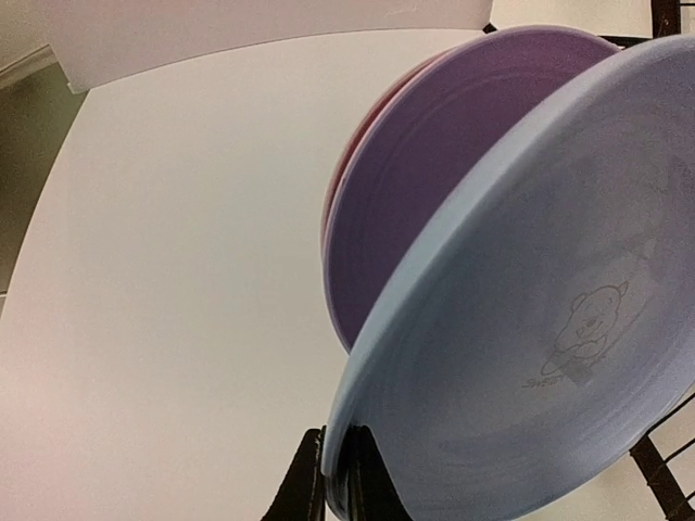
From this vantage point, how far off is the spot at (x=41, y=318)?
(1) 222 mm (2) 379 mm
2
Work out whether the spot at (x=292, y=230) or the spot at (x=212, y=323) is the more distant one.
(1) the spot at (x=212, y=323) (2) the spot at (x=292, y=230)
2
I'd like the distance from the camera to the spot at (x=323, y=466).
(1) 78 mm (2) 155 mm
1
How far into the scene is the spot at (x=89, y=322), counting from the camera?
(1) 950 mm (2) 595 mm (3) 373 mm (4) 1517 mm
3
Compute the norm of the vector from the spot at (x=292, y=230) to the spot at (x=212, y=323).
(1) 138 mm (2) 237 mm
1
Depth estimate for the spot at (x=250, y=388), please.
(1) 202 mm (2) 326 mm
2
what is distance between the spot at (x=41, y=318) and the spot at (x=147, y=266)
(1) 352 mm (2) 47 mm (3) 93 mm (4) 181 mm
4
